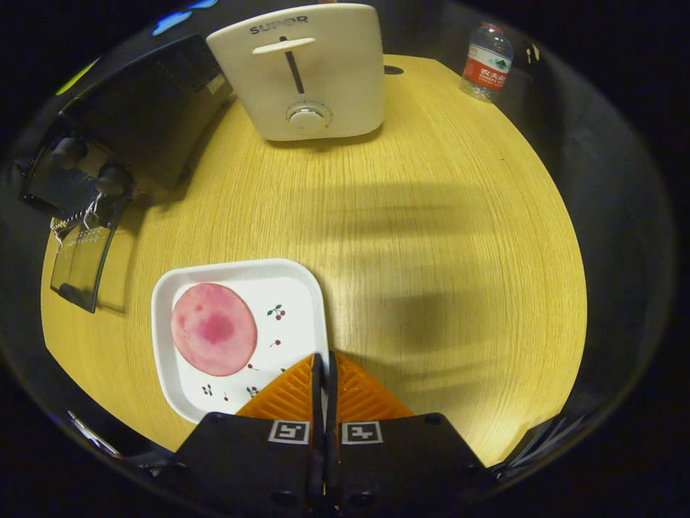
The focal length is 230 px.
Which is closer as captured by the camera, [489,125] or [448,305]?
[448,305]

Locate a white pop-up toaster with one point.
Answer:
(303, 68)

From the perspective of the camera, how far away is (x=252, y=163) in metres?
0.209

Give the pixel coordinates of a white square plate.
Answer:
(289,288)

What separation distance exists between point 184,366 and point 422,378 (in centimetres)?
19.2

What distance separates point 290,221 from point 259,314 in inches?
3.48

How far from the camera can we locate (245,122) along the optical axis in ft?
0.768

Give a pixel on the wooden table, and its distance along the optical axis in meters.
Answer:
[440,238], 0.172 meters

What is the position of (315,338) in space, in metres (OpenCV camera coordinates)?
(-0.020, 0.062, 0.148)

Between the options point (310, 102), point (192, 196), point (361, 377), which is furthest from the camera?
point (192, 196)

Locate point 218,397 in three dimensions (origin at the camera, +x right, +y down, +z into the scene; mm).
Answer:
(-101, 129, 133)

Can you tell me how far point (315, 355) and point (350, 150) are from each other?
0.204 m

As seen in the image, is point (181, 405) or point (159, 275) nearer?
point (181, 405)

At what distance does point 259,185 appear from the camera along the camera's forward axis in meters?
0.200

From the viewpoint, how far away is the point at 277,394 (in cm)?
9.1

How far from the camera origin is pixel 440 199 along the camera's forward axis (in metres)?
0.182

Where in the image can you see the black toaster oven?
(149, 119)

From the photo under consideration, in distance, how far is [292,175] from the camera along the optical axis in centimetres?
20.0

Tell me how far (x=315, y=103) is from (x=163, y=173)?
6.95 inches

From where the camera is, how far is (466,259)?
0.165m

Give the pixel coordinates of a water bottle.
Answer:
(486, 61)

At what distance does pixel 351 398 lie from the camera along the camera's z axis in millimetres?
90
